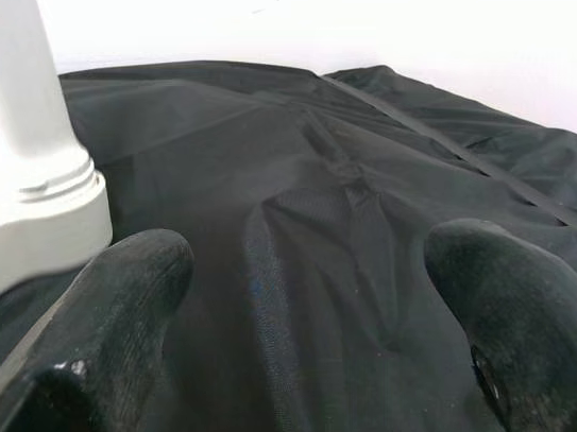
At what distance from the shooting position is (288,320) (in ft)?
0.538

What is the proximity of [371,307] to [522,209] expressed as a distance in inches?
6.19

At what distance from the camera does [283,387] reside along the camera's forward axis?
0.142 meters

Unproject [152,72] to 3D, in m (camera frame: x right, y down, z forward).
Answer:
(-0.156, -0.165, 0.481)

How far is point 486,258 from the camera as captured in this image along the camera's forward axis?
82mm

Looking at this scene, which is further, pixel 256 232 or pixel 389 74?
pixel 389 74

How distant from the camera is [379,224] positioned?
230mm

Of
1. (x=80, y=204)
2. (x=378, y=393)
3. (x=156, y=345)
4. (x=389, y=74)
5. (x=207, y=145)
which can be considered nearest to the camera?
(x=156, y=345)

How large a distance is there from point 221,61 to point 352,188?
1.084 feet

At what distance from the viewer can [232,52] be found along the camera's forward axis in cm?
50.8

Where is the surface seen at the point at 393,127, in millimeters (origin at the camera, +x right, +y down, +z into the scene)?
(102, -86, 418)

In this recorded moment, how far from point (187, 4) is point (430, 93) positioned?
0.316 metres

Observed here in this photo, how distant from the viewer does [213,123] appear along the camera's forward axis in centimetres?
35.0

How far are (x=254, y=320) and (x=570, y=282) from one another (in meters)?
0.112

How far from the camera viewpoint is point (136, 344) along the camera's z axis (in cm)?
6.8

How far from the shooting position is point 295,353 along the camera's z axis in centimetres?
15.2

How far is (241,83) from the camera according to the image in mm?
500

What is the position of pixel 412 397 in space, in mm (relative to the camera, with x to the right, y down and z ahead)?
(41, 59, 144)

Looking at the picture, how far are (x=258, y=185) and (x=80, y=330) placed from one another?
19.9 centimetres

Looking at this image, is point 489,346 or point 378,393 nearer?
point 489,346

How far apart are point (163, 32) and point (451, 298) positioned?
480 mm

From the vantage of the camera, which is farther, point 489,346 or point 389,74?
point 389,74

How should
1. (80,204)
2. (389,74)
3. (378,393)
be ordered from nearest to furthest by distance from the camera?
(378,393) → (80,204) → (389,74)
